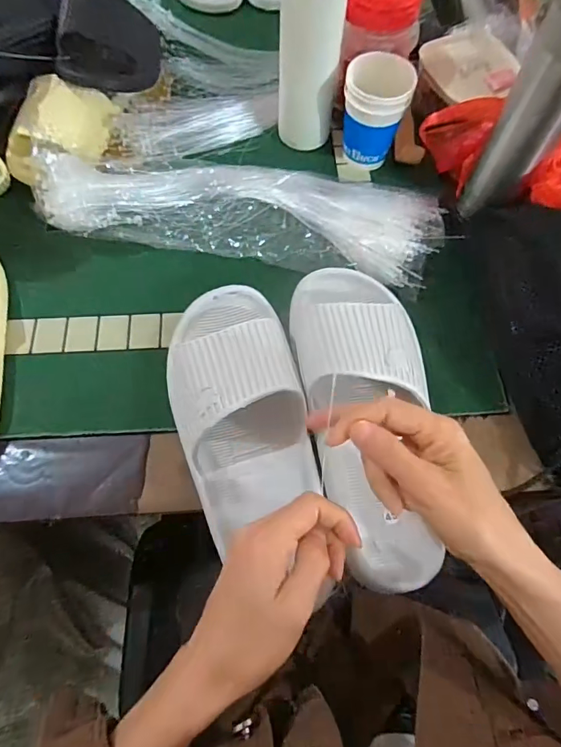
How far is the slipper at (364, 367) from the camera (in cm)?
37.6
